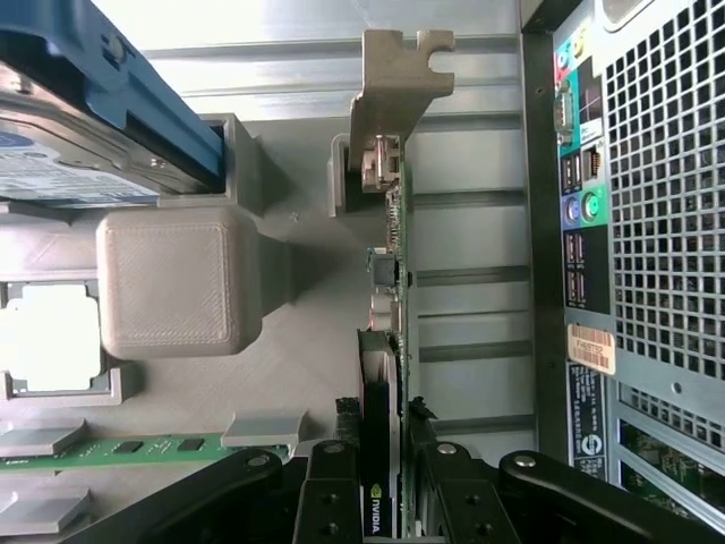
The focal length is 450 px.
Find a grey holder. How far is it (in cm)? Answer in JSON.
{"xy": [171, 283], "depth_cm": 8.7}
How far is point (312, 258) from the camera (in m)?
0.23
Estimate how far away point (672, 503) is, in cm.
17.4
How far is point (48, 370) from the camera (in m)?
0.21
